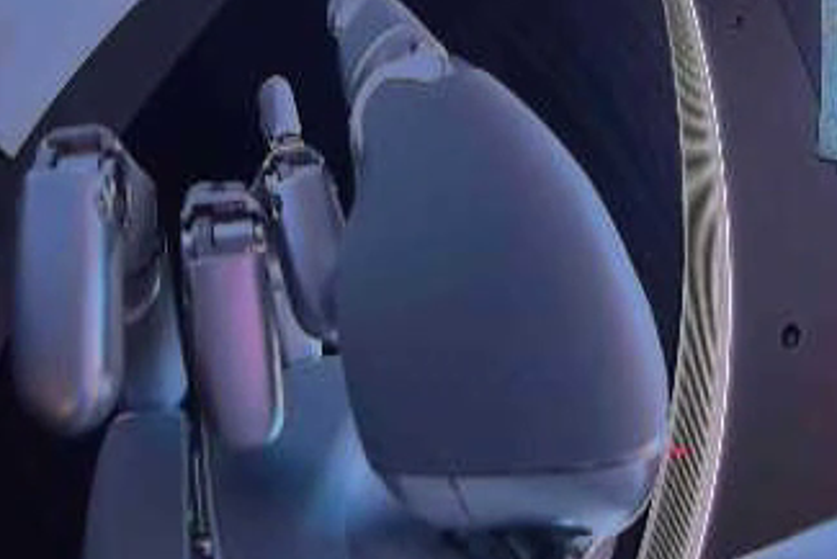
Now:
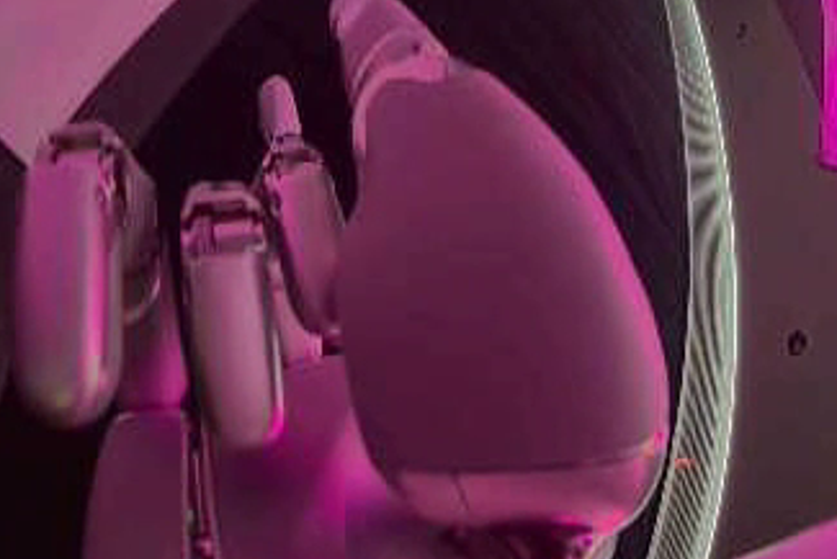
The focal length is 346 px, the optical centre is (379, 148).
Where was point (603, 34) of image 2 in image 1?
[600, 24]
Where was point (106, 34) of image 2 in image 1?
[85, 17]
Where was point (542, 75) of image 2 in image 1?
[537, 64]
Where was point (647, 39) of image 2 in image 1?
[644, 31]
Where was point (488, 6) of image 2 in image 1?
out of view
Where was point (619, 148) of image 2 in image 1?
[614, 139]
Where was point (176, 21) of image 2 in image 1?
[159, 4]
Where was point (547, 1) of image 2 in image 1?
out of view
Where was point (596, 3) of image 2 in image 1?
out of view
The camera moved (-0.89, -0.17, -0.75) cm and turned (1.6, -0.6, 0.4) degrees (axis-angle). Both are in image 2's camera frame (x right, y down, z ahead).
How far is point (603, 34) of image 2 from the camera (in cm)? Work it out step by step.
Match in image 1: (600, 24)
Lens distortion: too large to triangulate
Estimated depth ≈ 131.7 cm
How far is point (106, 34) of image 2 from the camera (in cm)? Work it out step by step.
Match in image 1: (85, 17)
Lens distortion: too large to triangulate
Estimated depth ≈ 17.2 cm
